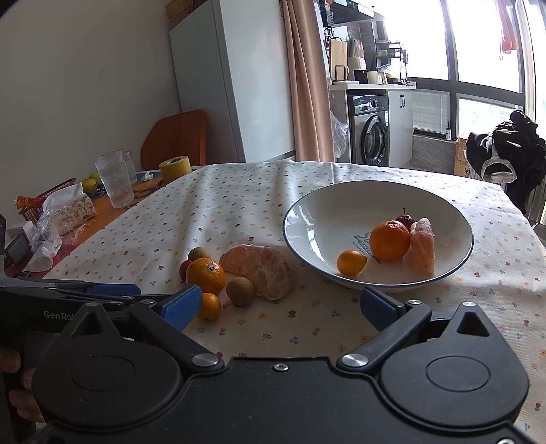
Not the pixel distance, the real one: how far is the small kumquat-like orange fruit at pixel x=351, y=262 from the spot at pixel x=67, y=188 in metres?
0.66
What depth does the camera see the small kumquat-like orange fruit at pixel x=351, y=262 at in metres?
0.23
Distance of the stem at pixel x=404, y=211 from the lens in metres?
0.30
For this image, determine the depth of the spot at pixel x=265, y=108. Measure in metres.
1.10
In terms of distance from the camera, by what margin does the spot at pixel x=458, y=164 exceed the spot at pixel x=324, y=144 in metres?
0.54
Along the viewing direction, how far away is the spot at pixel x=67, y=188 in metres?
0.47
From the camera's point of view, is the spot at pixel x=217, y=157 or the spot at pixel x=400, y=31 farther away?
spot at pixel x=400, y=31
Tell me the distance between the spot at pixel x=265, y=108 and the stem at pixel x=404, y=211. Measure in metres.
0.98
